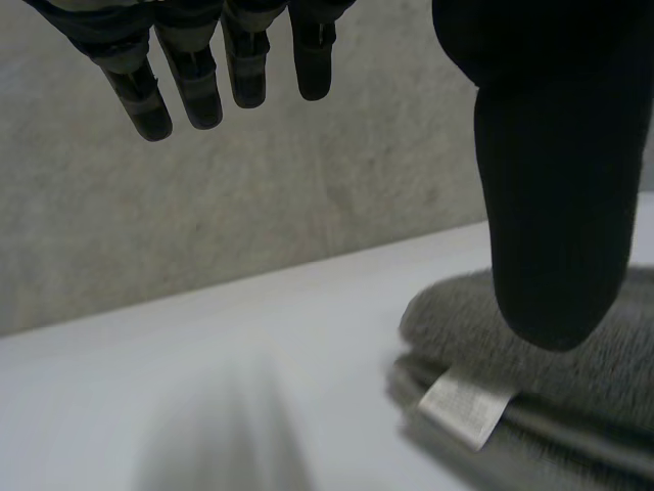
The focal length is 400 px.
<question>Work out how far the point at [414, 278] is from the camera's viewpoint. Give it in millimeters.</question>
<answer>Maybe 525 mm.</answer>
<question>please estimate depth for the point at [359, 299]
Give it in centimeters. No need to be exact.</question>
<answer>The camera is 49 cm from the point at [359, 299].</answer>
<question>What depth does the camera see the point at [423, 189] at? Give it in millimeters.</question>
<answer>About 743 mm from the camera.</answer>
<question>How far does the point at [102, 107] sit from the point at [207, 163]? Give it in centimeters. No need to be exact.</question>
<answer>I get 16 cm.</answer>
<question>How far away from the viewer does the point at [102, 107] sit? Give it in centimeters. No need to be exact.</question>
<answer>Estimated at 57 cm.</answer>
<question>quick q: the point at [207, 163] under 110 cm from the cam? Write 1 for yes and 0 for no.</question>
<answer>1</answer>
